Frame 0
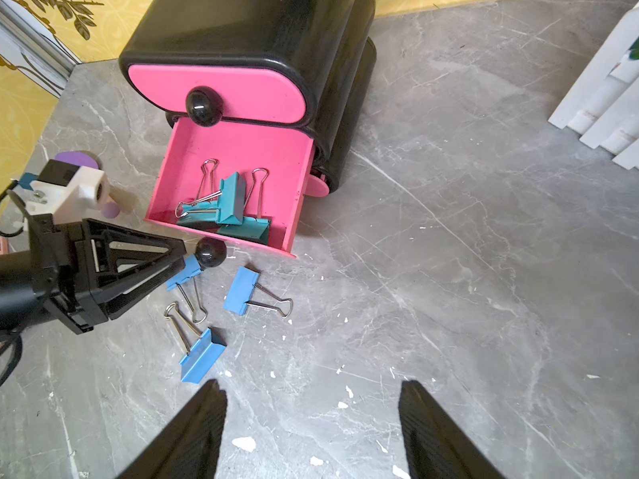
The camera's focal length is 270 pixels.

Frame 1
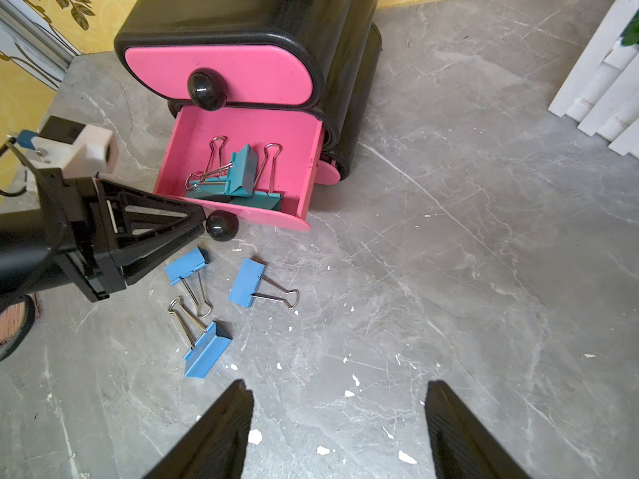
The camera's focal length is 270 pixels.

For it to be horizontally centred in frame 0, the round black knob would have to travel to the right.
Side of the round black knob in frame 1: left.
